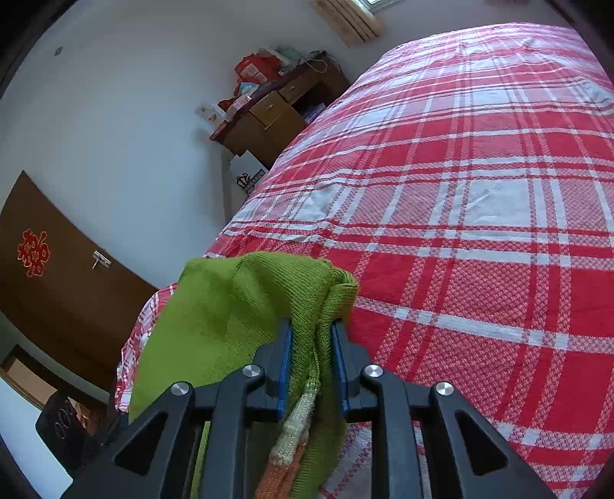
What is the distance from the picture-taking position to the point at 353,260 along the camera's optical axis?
0.507 ft

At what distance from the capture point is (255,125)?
1.239 metres

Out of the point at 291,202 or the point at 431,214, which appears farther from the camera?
the point at 291,202

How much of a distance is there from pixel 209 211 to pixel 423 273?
1.749 meters

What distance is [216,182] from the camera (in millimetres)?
1609

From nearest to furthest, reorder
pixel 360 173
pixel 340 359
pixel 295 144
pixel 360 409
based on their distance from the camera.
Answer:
pixel 360 409 < pixel 340 359 < pixel 360 173 < pixel 295 144

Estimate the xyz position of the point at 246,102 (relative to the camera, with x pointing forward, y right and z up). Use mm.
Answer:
(1137, -383, 978)

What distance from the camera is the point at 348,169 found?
0.709ft

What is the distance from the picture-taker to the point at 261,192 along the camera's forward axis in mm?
333

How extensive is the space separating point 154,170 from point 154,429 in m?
1.784

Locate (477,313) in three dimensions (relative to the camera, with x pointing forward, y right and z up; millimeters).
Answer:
(87, 77, -22)

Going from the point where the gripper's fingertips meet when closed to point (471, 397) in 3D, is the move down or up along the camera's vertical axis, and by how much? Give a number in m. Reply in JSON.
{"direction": "down", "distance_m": 0.018}

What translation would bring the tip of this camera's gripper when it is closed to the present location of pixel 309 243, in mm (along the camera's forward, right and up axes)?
(61, -2, 53)

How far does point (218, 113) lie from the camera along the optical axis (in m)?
1.333

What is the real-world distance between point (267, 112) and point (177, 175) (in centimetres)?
77.4

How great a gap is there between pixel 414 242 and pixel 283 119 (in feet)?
4.932

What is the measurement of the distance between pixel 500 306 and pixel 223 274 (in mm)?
184

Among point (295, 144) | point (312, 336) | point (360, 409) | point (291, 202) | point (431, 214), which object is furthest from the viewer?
point (295, 144)

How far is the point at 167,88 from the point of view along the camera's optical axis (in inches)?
46.36

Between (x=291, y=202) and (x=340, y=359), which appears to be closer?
(x=340, y=359)

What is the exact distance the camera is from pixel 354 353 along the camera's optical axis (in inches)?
3.47

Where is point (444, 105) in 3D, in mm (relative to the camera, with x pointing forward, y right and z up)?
(178, 144, 170)

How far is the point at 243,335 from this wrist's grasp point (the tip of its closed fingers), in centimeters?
4.5

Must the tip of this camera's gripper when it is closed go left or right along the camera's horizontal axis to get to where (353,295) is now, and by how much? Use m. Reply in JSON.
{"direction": "right", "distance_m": 0.021}

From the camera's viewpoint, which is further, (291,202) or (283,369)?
(291,202)

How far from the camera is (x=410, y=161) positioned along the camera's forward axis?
167mm

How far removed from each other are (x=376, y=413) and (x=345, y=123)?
0.352m
